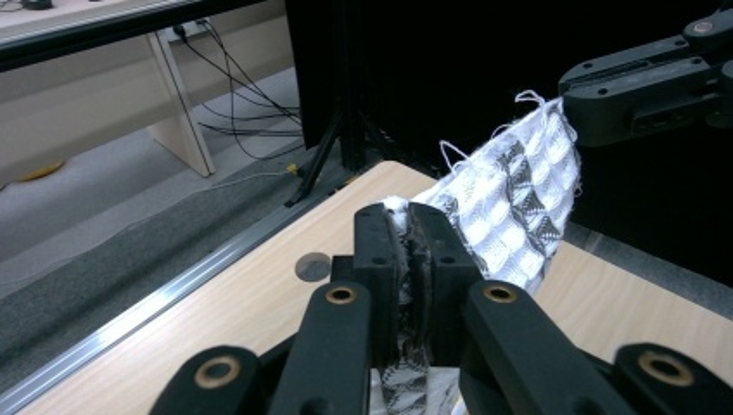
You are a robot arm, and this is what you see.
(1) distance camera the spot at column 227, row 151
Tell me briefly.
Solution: 1.840 m.
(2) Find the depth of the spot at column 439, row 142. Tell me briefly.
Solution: Roughly 1.355 m from the viewpoint.
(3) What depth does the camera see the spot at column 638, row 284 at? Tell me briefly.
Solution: About 0.444 m from the camera.
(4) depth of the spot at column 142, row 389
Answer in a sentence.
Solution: Its depth is about 0.377 m.
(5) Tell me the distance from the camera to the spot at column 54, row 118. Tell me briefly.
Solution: 1.191 m from the camera.
